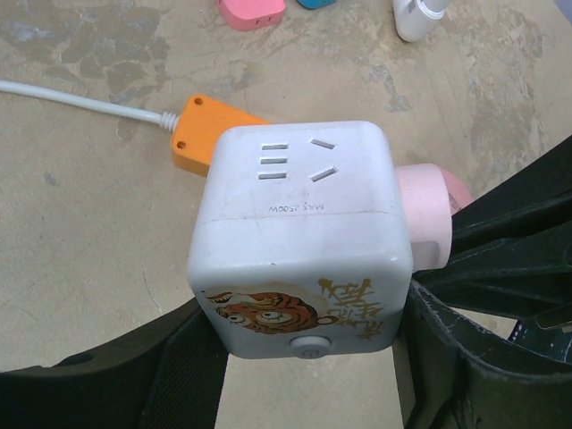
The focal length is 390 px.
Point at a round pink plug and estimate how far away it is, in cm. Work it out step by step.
Location: (424, 214)
Opposite edges: (430, 164), (448, 260)
Apparent span = √((448 − 430)² + (260 − 164)²) = 98 px
True span ≈ 3.2 cm
Depth = focal length × true span / apparent span = 390 × 3.2 / 98 = 12.7 cm
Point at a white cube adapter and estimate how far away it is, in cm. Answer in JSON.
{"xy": [298, 223], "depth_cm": 9.6}
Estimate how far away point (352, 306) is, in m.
0.10
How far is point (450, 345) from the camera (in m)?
0.09
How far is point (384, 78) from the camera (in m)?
0.39
